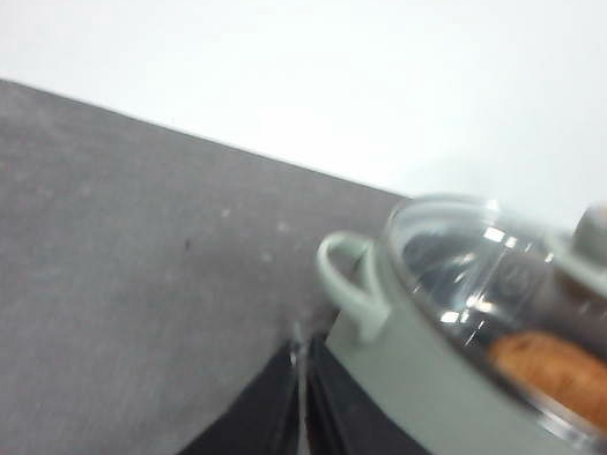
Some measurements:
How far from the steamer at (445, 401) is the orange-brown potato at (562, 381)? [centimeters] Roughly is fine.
Around 13 centimeters

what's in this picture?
A wrist or gripper camera view of a dark grey surface, with a pale green lidded pot at the right, something orange-brown visible by its lid, and dark gripper fingers at the bottom edge.

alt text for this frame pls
A pale green pot with a clear lid sits on a dark grey surface against a white background.

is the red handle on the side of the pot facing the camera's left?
The side handle is on the left, but it's pale green like the pot, not red.

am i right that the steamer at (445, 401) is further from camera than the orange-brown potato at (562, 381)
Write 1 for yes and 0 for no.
0

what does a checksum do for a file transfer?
It lets you check that the received data matches what was sent, so corruption can be caught.

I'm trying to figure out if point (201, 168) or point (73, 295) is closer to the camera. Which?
Point (73, 295)

